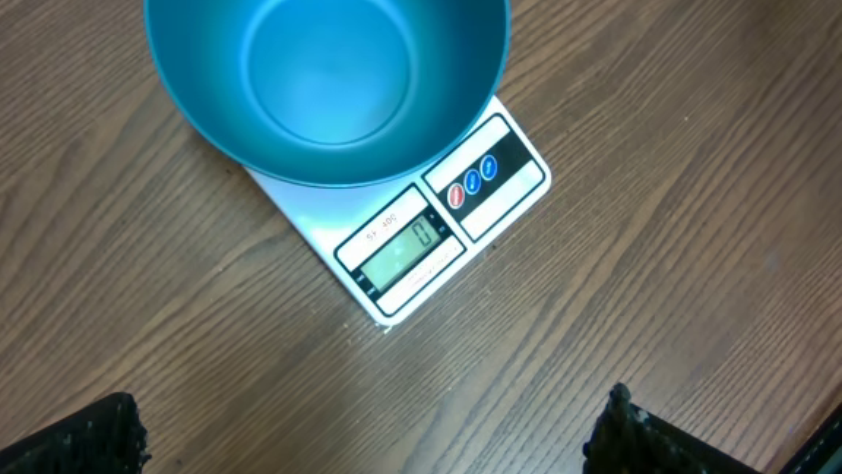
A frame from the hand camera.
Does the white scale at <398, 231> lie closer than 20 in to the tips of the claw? Yes
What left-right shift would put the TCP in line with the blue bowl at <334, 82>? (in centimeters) 2.4 cm to the left
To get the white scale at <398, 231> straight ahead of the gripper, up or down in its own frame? Down
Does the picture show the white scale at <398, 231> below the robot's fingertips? No
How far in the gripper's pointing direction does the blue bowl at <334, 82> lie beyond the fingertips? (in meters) About 0.222 m
